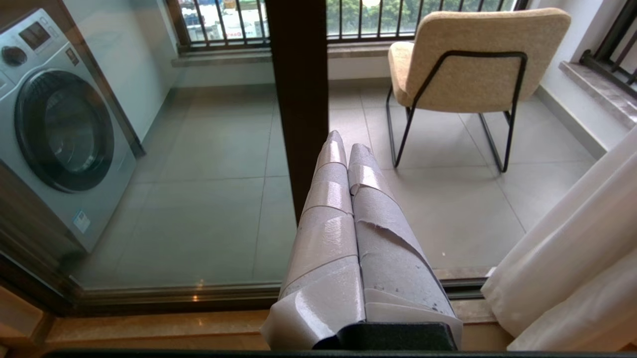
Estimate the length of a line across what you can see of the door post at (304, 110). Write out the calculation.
Actual size ≈ 8.4 cm
Endpoints: (280, 112), (328, 110)
Size in pixels = √((328 − 280)² + (112 − 110)²) = 48 px
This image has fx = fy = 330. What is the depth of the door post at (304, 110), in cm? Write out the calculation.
Depth = focal length × actual size / size in pixels = 330 × 8.4 / 48 = 57.8 cm
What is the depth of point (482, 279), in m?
1.249
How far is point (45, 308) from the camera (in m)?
1.154
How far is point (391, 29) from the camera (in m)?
2.103
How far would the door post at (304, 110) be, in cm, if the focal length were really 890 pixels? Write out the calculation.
Depth = focal length × actual size / size in pixels = 890 × 8.4 / 48 = 155.8 cm
